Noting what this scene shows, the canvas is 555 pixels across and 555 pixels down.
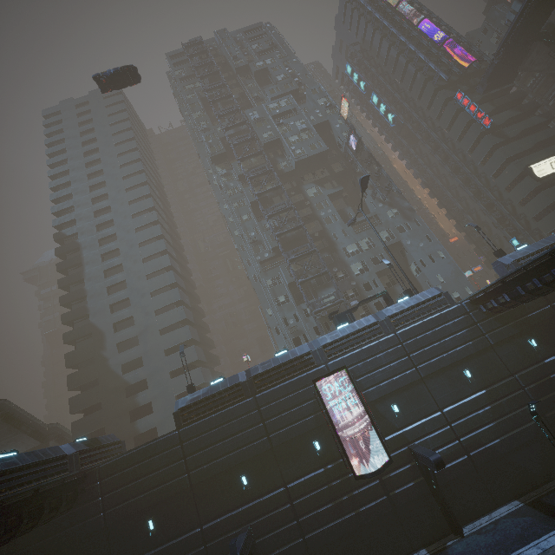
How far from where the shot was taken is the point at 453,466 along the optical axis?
18234mm

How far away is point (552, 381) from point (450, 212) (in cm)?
4134

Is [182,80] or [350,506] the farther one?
[182,80]

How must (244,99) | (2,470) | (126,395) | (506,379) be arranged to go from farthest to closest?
1. (244,99)
2. (126,395)
3. (506,379)
4. (2,470)

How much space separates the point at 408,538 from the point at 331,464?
5.96 meters

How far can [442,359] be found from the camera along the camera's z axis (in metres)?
20.8

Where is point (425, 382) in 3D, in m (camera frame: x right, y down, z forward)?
(10.90, 7.77, 20.45)

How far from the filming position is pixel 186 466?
19.5 metres

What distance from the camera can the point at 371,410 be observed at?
65.7ft

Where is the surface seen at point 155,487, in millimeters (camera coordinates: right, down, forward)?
(-8438, 14564, 19219)

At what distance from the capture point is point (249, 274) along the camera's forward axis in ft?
143

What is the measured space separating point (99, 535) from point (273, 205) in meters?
39.2

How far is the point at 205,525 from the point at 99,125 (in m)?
67.3

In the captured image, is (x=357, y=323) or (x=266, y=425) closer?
(x=266, y=425)

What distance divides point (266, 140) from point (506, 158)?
36893 mm

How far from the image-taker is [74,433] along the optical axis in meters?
33.9

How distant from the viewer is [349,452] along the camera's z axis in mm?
19328

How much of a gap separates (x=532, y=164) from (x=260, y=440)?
51.7 m

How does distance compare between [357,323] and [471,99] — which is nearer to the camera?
[357,323]

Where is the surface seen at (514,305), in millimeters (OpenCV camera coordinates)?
(16666, 1980, 19500)

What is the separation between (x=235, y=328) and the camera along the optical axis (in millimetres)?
69438

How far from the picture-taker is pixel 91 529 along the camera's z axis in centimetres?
1841

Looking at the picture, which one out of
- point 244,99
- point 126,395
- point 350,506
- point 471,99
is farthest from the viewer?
point 244,99
